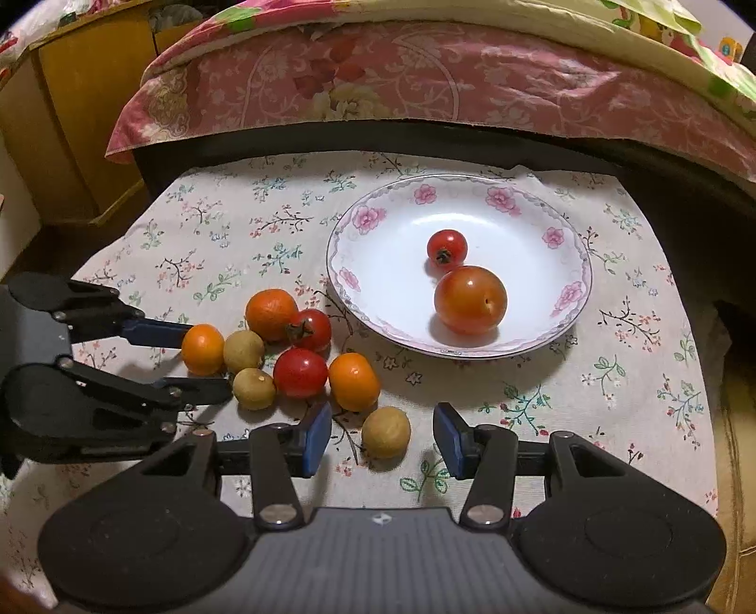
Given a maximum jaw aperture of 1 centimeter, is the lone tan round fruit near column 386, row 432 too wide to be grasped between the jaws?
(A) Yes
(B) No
A
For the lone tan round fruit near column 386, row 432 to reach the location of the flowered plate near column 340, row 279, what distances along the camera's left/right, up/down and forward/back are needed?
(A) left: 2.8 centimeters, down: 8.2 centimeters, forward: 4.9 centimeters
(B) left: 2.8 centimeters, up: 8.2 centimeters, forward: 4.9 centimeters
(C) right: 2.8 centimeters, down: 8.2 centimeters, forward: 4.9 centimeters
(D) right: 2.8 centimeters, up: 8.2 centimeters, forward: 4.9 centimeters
B
